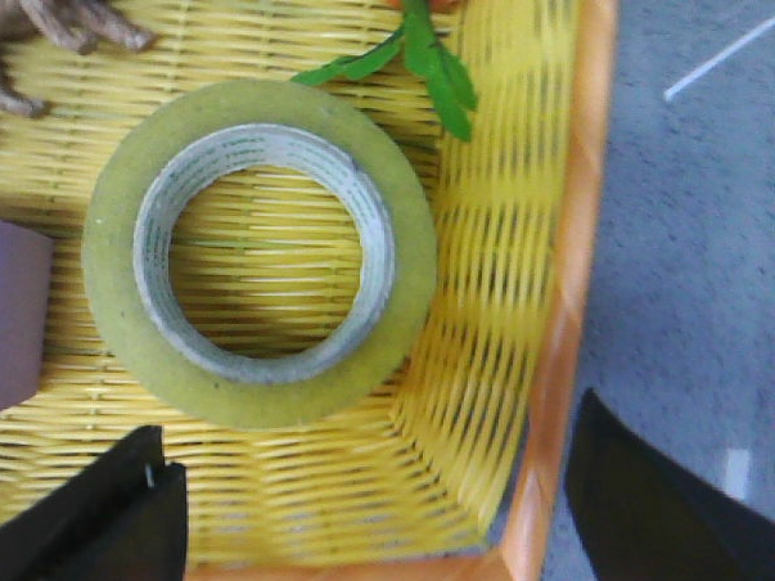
Operator: Please report the up or down distance, in the wrist camera image, between the gripper's pointing line and the purple sponge block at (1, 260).
Robot: 12 mm up.
Operator: What's the remaining forward stroke to the purple sponge block?
Robot: 88 mm.
Operator: Estimate how far the purple sponge block sits to the left or right of the gripper tips.
Robot: 113 mm to the left.
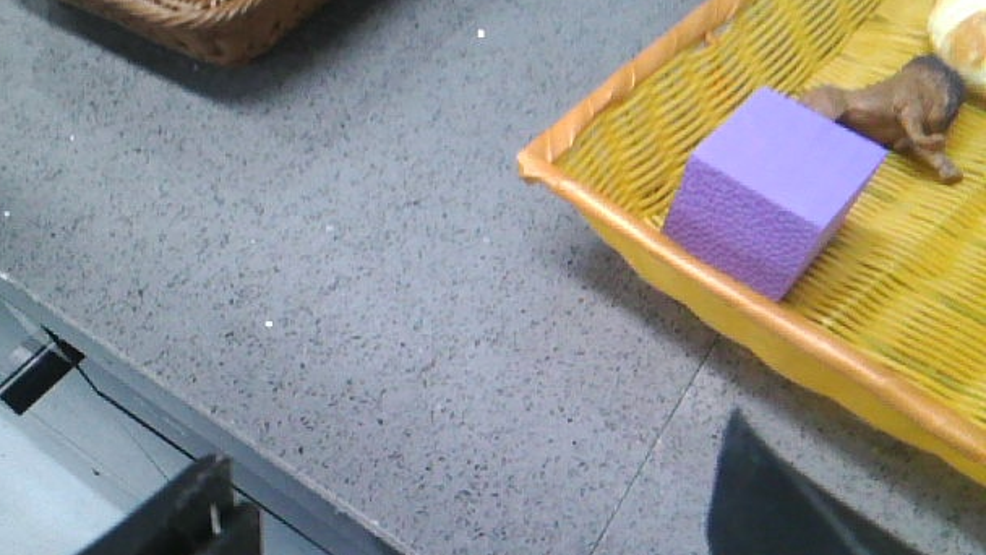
Operator: What's the remaining forward stroke to the purple sponge block?
Robot: 213 mm.
Operator: Estimate how far the purple sponge block sits to the left or right of the gripper tips.
Robot: 117 mm to the right.
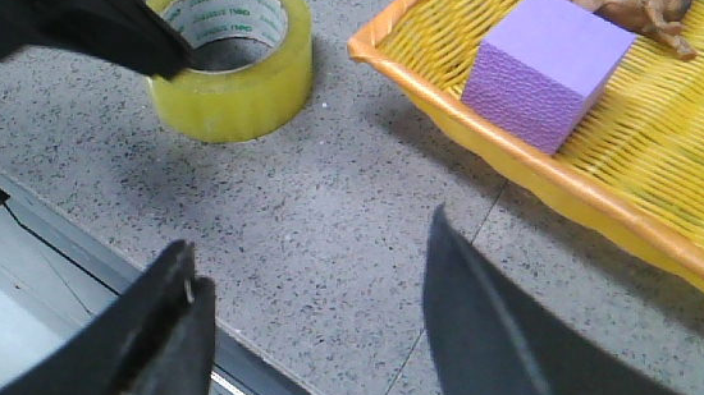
Operator: What's the remaining forward stroke to the purple sponge block?
Robot: 211 mm.
Operator: Estimate how far the purple sponge block sits to the left or right of the gripper tips.
Robot: 118 mm to the right.
